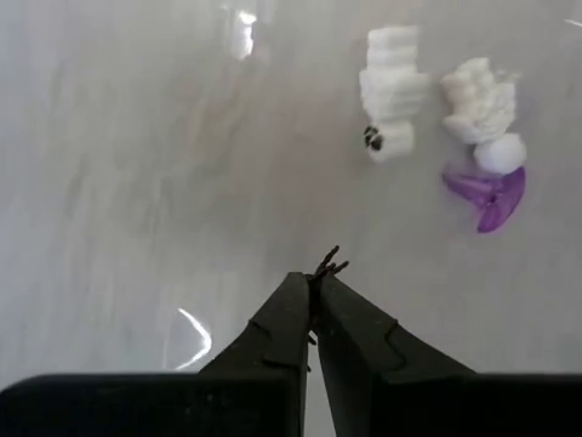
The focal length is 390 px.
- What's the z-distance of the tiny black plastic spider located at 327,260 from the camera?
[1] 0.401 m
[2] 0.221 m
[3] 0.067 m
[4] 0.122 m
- [4] 0.122 m
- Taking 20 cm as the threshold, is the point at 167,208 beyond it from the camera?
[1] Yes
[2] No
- [2] No
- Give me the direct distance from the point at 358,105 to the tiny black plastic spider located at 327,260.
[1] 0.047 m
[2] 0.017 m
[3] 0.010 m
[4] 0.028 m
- [1] 0.047 m
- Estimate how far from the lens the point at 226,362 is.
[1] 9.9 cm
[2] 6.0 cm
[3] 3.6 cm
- [2] 6.0 cm
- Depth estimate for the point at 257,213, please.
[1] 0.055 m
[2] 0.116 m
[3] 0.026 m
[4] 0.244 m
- [2] 0.116 m
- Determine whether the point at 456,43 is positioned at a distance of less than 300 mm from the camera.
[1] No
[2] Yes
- [2] Yes
